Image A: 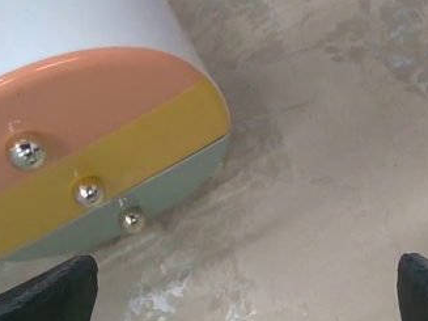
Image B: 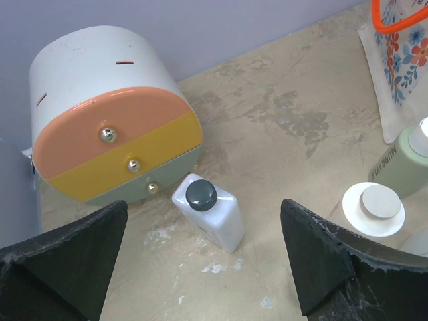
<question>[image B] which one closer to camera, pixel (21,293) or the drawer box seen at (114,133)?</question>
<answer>pixel (21,293)</answer>
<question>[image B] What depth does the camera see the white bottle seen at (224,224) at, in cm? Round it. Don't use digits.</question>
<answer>thirty centimetres</answer>
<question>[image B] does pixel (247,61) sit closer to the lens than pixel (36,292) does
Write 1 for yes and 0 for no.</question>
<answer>0</answer>
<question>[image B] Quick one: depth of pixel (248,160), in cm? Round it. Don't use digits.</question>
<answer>fifty-one centimetres</answer>
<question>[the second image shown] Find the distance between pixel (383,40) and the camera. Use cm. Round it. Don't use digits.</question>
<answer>forty-nine centimetres</answer>
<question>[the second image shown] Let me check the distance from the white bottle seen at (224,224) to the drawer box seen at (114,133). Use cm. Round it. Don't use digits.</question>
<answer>seventeen centimetres</answer>
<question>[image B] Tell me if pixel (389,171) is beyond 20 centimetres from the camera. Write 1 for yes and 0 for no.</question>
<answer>1</answer>
